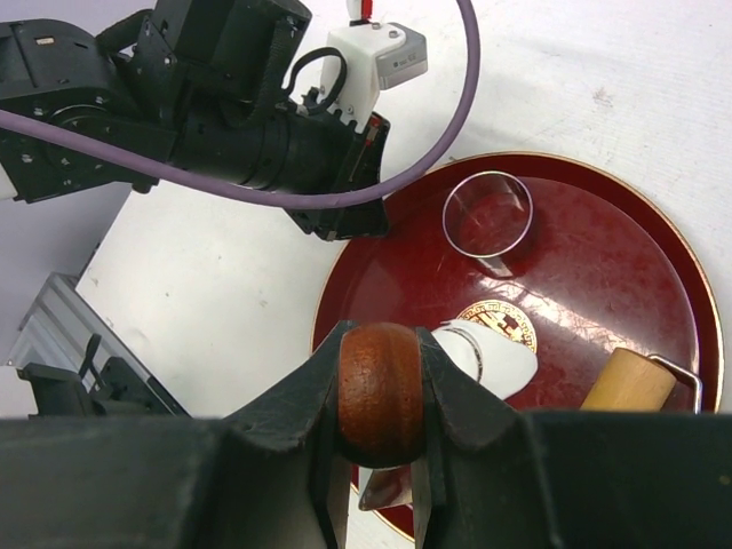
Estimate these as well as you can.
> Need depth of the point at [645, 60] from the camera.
about 0.381 meters
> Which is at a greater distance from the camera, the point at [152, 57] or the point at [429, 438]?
the point at [152, 57]
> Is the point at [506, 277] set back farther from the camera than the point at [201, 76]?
yep
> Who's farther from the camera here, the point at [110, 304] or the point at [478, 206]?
the point at [110, 304]
